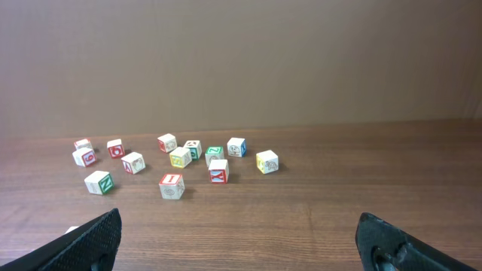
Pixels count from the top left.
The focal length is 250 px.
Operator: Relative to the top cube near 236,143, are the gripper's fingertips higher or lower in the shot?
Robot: lower
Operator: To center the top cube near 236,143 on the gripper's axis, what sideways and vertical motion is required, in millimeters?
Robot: left by 6 / down by 153
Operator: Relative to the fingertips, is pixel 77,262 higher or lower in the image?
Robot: lower
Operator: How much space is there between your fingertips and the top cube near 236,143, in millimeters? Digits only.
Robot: 407
